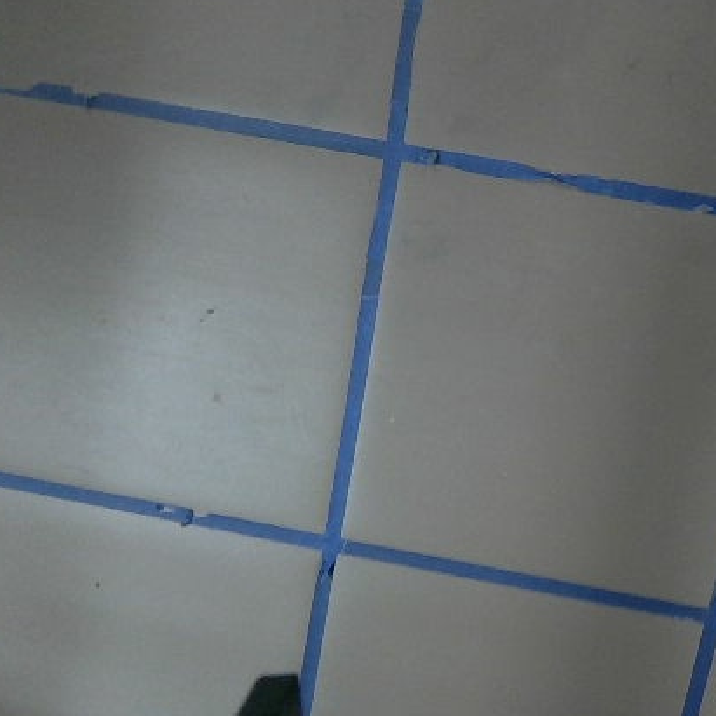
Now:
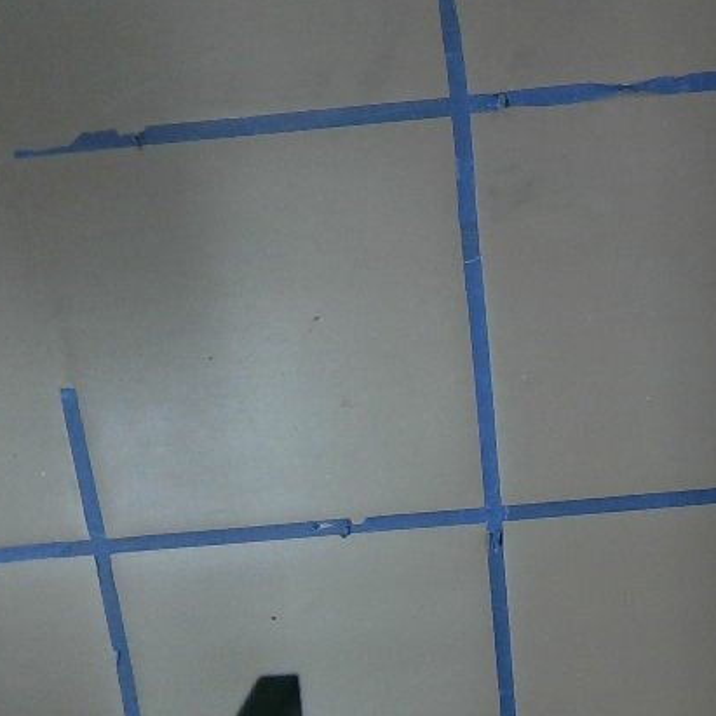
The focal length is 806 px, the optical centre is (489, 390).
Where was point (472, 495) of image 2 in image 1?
[315, 520]
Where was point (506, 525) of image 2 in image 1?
[340, 557]
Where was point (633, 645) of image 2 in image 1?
[434, 710]
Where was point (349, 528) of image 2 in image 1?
[190, 519]
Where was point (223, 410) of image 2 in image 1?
[102, 373]
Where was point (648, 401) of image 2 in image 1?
[505, 477]
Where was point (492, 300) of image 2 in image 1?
[379, 339]
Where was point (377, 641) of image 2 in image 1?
[189, 636]
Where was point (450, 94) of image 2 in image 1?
[387, 138]
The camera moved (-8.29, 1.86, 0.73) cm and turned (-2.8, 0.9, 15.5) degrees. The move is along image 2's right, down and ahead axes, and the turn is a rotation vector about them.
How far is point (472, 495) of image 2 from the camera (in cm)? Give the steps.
Match in image 1: (315, 520)
Lens distortion: small
With the camera's turn undone = (315, 520) rotated by (2.8, -0.9, -15.5) degrees = (339, 524)
Shift in x = 339 - 472 = -133 px
Pixels from centre = 339 - 489 = -150 px
Depth = (focal length × move right - pixels from centre × move ahead) / shift = (806 × (-8.29) - (-150) × 0.73) / (-133) = (-6681.74 - (-109.5)) / (-133) = -6572.24 / (-133) = 49.4 cm
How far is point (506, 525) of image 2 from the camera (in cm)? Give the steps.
Match in image 1: (340, 557)
Lens distortion: small
With the camera's turn undone = (340, 557) rotated by (2.8, -0.9, -15.5) degrees = (373, 552)
Shift in x = 373 - 506 = -133 px
Pixels from centre = 373 - 489 = -116 px
Depth = (focal length × move right - pixels from centre × move ahead) / shift = (806 × (-8.29) - (-116) × 0.73) / (-133) = (-6681.74 - (-84.68)) / (-133) = -6597.06 / (-133) = 49.6 cm
